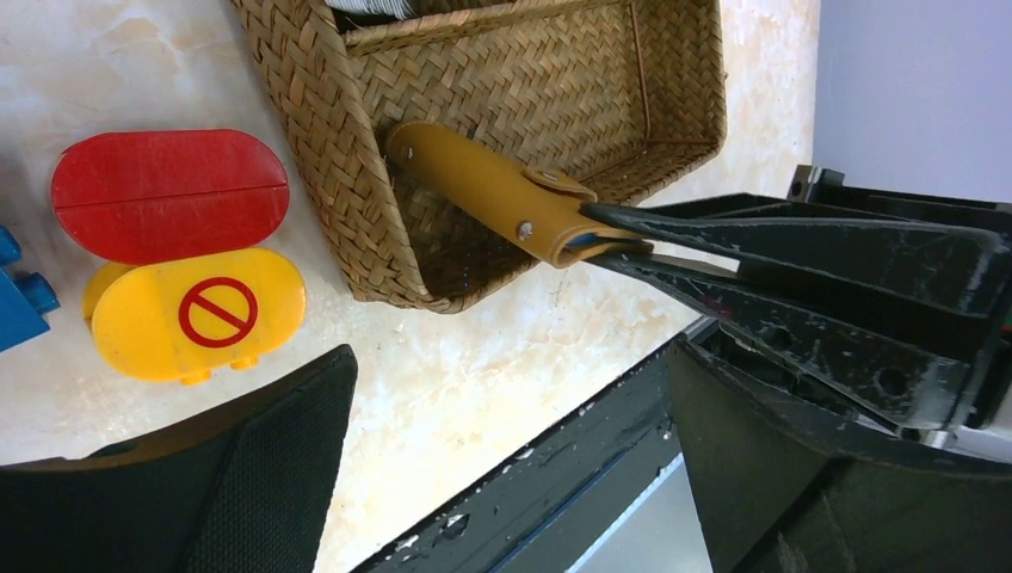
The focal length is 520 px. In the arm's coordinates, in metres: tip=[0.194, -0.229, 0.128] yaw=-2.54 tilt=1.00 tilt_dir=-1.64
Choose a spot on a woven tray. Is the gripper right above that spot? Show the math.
Woven tray: pixel (359, 143)
Where the gripper would land: (334, 302)
Gap right in the picture ~ -0.017 m, ignoring height (the point only appears right of the landing spot because of the viewpoint)
Gap up in the picture ~ 0.062 m
Picture right, in the arm's axes = (cos(yaw), sin(yaw)) = (cos(-2.54), sin(-2.54)) = (-0.824, -0.566)
Picture up, in the arm's axes = (-sin(yaw), cos(yaw)) = (0.566, -0.824)
Move = gap right * picture right + gap up * picture up = -0.017 * (-0.824, -0.566) + 0.062 * (0.566, -0.824) = (0.049, -0.041) m
New position = tip + move = (0.194, -0.229) + (0.049, -0.041) = (0.243, -0.270) m
Distance to move = sqrt(0.049**2 + (-0.041)**2) = 0.064 m
Lined up (within 0.02 m)? 0.064 >= 0.02, so no
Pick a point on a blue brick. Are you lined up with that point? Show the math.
Blue brick: pixel (17, 293)
Where the gripper would land: (334, 302)
Gap right in the picture ~ -0.102 m
Gap up in the picture ~ 0.019 m
Picture right, in the arm's axes = (cos(yaw), sin(yaw)) = (cos(-2.54), sin(-2.54)) = (-0.824, -0.566)
Picture up, in the arm's axes = (-sin(yaw), cos(yaw)) = (0.566, -0.824)
Move = gap right * picture right + gap up * picture up = -0.102 * (-0.824, -0.566) + 0.019 * (0.566, -0.824) = (0.095, 0.042) m
New position = tip + move = (0.194, -0.229) + (0.095, 0.042) = (0.289, -0.187) m
Distance to move = sqrt(0.095**2 + 0.042**2) = 0.104 m
Lined up (within 0.02 m)? 0.104 >= 0.02, so no
